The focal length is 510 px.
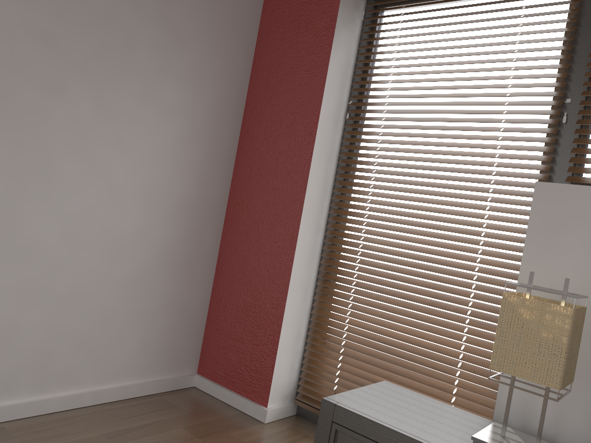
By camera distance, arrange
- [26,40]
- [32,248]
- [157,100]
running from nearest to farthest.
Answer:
[26,40] < [32,248] < [157,100]

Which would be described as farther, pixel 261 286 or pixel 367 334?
pixel 261 286

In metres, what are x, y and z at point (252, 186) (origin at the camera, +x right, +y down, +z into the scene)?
(-0.22, -0.18, 2.57)

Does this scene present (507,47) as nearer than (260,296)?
Yes

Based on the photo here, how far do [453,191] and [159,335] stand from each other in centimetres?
151

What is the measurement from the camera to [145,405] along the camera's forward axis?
7.56 ft

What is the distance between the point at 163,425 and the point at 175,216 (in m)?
0.93

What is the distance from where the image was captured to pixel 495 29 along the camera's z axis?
7.03 ft

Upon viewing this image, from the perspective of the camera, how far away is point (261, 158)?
101 inches

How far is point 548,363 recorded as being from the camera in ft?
4.29

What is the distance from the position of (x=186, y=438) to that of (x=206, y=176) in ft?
3.94

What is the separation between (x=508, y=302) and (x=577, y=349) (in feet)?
0.76

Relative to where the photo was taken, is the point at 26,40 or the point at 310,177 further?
the point at 310,177

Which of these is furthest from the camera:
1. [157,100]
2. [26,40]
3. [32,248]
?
[157,100]

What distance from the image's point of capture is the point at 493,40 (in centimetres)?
214

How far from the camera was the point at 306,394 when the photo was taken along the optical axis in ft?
8.00

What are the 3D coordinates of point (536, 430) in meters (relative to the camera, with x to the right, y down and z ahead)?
(0.74, 0.64, 1.58)

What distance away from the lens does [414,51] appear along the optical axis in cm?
228

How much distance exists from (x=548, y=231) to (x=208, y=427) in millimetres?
1557

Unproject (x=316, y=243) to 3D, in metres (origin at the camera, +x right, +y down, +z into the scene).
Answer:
(0.10, 0.10, 2.48)

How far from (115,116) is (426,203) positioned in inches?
53.0

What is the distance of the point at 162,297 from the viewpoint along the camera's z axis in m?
2.43

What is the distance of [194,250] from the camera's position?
2547 mm
